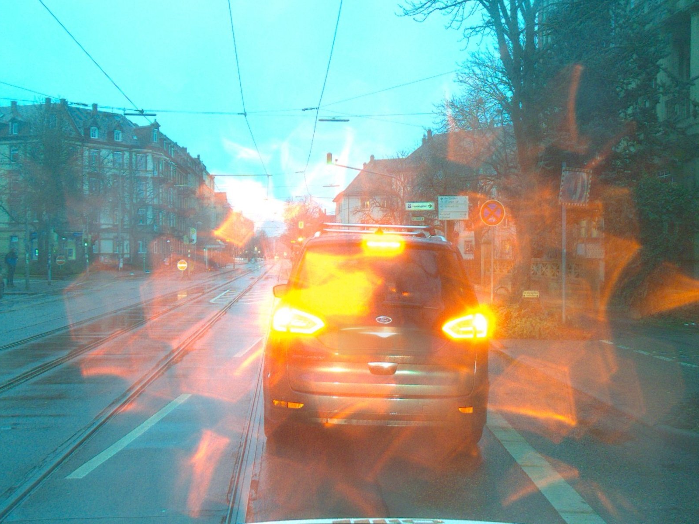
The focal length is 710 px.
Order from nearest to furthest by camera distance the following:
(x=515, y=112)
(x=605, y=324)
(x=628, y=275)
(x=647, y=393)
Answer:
(x=647, y=393) < (x=515, y=112) < (x=605, y=324) < (x=628, y=275)

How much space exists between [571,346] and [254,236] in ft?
118

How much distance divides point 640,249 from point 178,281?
1381 inches

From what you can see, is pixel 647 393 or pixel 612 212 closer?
pixel 647 393

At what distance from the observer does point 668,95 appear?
78.0 feet

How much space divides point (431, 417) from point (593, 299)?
16.1m

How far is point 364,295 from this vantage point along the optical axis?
205 inches

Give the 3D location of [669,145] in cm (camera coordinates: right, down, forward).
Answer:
(1031, -357, 2269)

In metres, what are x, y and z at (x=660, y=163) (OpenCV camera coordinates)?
(9.50, -2.88, 21.52)

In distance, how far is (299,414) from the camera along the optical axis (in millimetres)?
5119

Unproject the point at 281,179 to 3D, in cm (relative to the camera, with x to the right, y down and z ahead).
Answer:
(-457, -529, 4748)

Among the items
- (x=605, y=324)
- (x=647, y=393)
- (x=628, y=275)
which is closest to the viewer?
(x=647, y=393)

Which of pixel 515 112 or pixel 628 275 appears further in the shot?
pixel 628 275

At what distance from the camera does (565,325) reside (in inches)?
559

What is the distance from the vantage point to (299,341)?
5266 millimetres

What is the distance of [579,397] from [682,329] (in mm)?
7329

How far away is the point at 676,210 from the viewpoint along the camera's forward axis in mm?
16192

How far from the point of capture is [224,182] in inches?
1841

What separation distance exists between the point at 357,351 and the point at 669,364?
707cm

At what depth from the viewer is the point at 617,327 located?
15.3m

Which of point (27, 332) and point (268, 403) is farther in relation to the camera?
point (27, 332)

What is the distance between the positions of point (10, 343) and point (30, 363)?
2.97 meters

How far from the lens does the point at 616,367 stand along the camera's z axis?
1050 cm
